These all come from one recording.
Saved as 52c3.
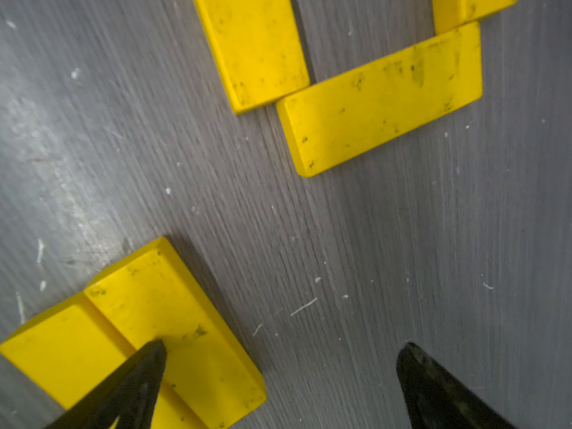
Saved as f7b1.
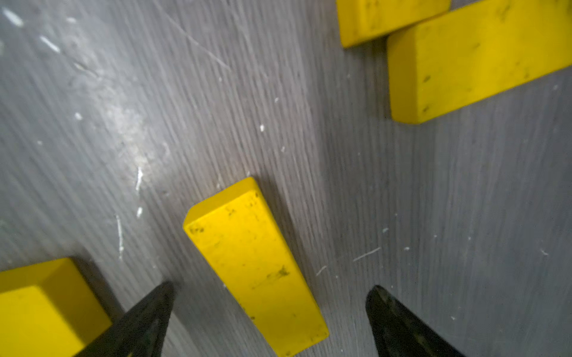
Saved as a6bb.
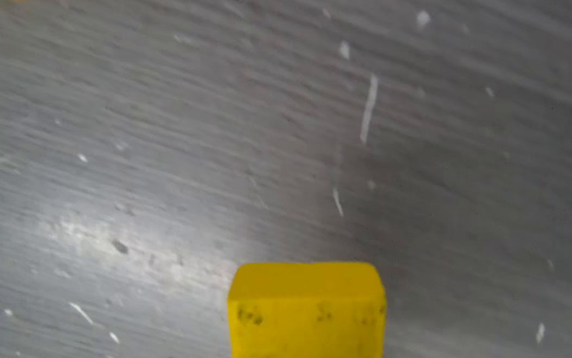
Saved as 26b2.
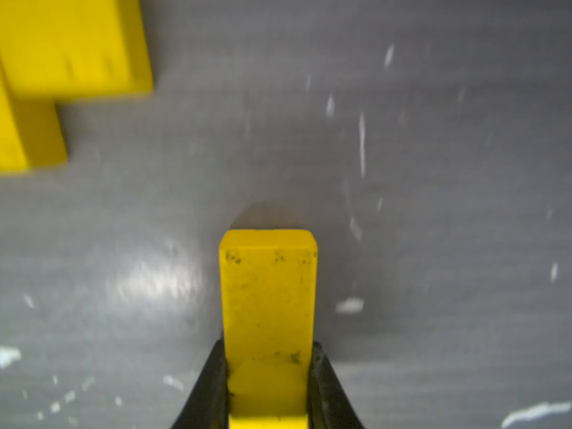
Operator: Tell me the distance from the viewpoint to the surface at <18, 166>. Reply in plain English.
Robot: Roughly 5.9 cm.
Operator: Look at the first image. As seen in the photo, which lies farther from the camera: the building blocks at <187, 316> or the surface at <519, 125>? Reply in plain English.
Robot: The farther one is the surface at <519, 125>.
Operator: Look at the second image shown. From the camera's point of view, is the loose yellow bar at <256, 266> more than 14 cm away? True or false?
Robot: false
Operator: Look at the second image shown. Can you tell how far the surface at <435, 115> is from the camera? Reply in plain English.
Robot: Roughly 6.9 cm from the viewpoint.
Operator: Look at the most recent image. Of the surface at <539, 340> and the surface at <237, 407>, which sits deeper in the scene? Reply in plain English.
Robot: The farther one is the surface at <539, 340>.
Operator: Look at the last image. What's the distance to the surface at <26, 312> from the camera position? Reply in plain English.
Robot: 8.5 cm.
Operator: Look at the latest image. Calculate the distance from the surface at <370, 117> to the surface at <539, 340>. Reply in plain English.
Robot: That's roughly 11.5 cm.
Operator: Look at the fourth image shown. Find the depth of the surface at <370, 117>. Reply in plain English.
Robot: 7.5 cm or so.
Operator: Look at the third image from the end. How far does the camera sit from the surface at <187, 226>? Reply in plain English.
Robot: Approximately 6.7 cm.
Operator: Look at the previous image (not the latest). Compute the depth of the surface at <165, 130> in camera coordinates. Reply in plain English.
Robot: Roughly 11.1 cm from the viewpoint.
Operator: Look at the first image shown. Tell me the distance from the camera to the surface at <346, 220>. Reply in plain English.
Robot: 11.7 cm, roughly.
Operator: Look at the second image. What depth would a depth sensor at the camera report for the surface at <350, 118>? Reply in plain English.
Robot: About 7.8 cm from the camera.
